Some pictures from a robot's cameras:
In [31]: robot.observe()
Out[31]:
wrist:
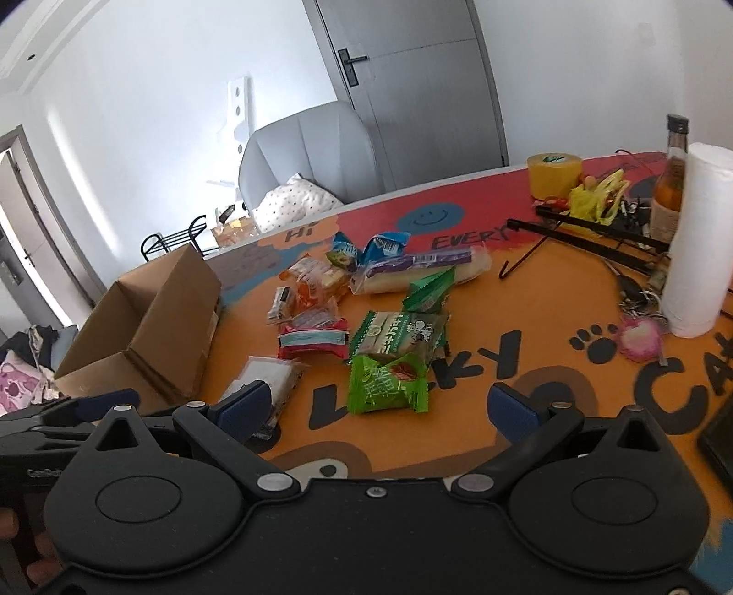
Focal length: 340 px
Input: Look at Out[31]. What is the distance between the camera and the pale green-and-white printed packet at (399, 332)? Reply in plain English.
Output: The camera sees the pale green-and-white printed packet at (399, 332) at a depth of 0.9 ft.
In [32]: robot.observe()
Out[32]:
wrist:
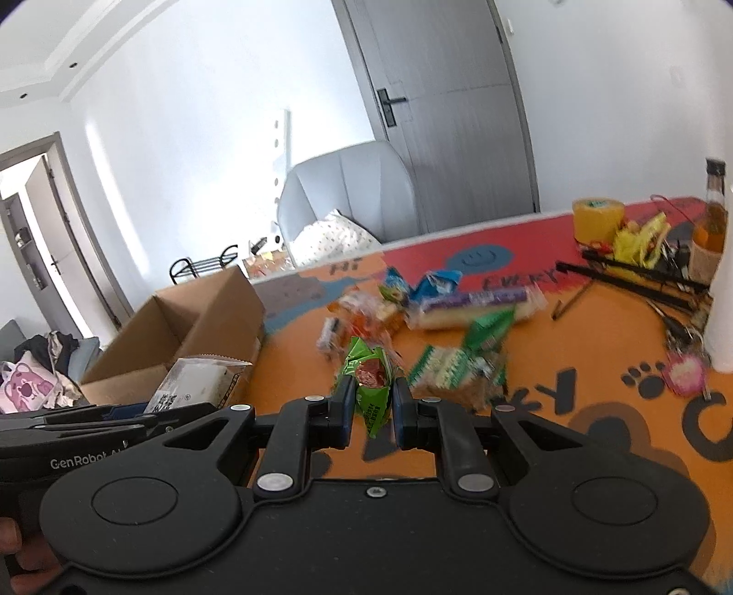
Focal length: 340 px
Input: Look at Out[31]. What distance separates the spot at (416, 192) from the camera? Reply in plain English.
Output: The range from the camera to the spot at (416, 192) is 1.8 ft.
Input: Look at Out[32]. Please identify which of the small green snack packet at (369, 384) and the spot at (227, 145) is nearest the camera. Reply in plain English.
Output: Looking at the small green snack packet at (369, 384) and the spot at (227, 145), the camera sits closer to the small green snack packet at (369, 384).
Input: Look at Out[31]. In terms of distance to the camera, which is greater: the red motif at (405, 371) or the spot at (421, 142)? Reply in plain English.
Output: In terms of distance to the camera, between the red motif at (405, 371) and the spot at (421, 142) the larger belongs to the spot at (421, 142).
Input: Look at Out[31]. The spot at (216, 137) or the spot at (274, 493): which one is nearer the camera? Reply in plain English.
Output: Between the spot at (216, 137) and the spot at (274, 493), the one closer to the camera is the spot at (274, 493).
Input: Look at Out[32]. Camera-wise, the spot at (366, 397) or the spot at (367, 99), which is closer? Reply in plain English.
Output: Comparing the spot at (366, 397) with the spot at (367, 99), the nearer to the camera is the spot at (366, 397).
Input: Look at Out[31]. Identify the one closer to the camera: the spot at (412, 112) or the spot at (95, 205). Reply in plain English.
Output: Out of the spot at (412, 112) and the spot at (95, 205), closest to the camera is the spot at (412, 112).
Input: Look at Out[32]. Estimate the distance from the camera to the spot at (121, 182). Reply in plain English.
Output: The distance from the camera to the spot at (121, 182) is 6.7 ft.
